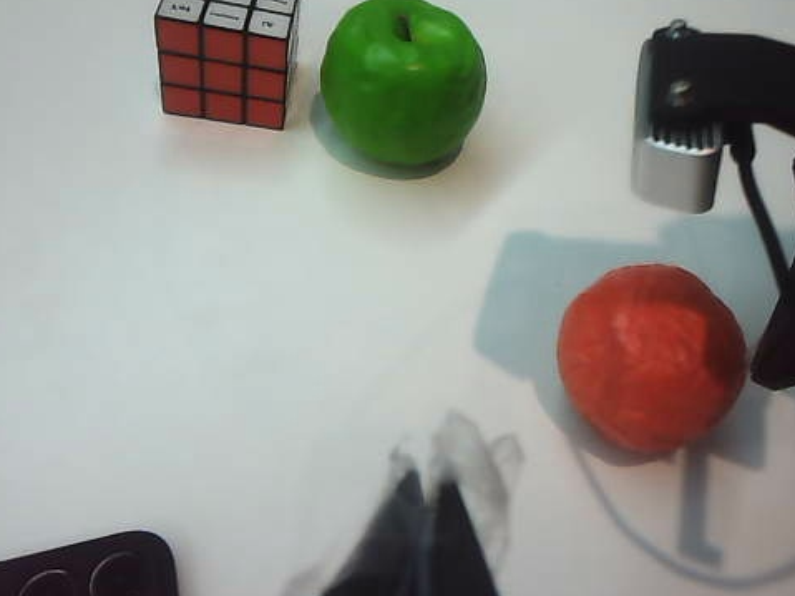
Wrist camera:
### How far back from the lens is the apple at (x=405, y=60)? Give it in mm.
338 millimetres

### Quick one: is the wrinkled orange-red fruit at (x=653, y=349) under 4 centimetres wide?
no

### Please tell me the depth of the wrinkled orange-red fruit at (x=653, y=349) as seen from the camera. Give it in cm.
27.2 centimetres

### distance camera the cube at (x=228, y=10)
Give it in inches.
13.5 inches

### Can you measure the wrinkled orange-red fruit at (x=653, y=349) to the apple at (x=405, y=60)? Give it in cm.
16.6 centimetres

